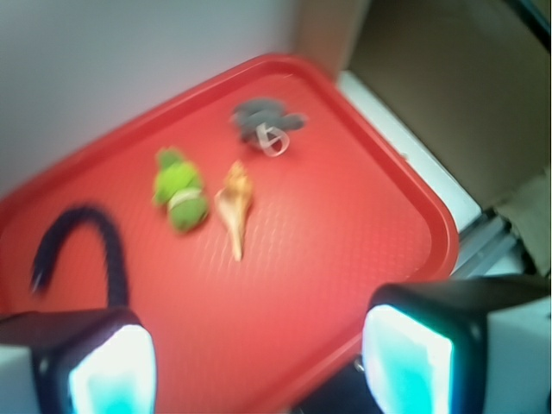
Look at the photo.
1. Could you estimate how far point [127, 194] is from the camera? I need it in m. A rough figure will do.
Maybe 0.29 meters.
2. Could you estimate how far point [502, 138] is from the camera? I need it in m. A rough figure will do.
Maybe 0.24 meters.
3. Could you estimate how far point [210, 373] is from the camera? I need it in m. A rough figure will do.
Maybe 0.24 meters.
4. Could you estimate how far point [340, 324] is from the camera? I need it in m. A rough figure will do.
Maybe 0.25 meters.
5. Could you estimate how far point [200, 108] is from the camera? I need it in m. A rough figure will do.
Maybe 0.33 meters.
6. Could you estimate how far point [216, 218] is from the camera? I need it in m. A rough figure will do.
Maybe 0.28 meters.
